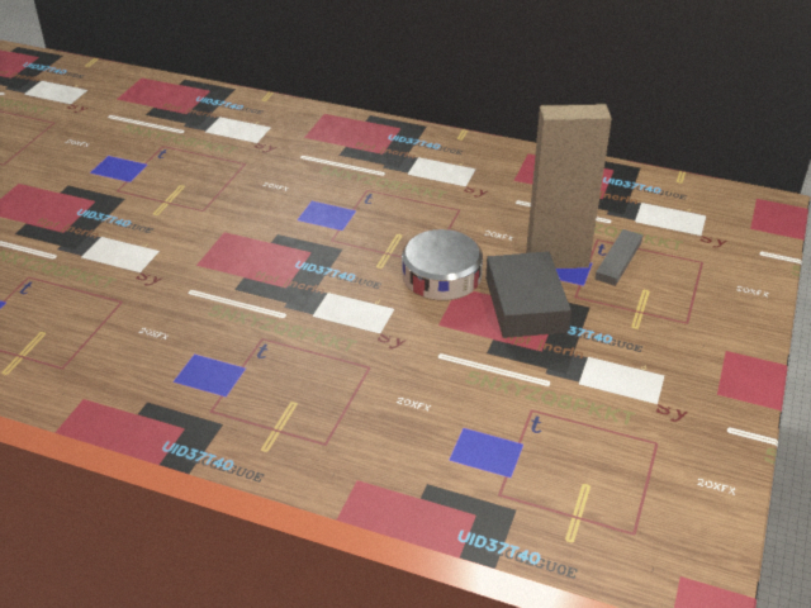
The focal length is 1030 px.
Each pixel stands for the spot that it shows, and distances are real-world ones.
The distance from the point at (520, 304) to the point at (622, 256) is 16 centimetres.
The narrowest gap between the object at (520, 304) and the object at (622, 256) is 5 centimetres.
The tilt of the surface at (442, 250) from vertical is 90 deg.
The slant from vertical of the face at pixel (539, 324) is 0 deg.
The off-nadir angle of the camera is 49 deg.
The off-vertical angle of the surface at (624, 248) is 89 deg.
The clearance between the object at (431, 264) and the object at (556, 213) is 5 centimetres.
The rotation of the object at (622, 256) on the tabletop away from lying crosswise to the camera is 62 deg.
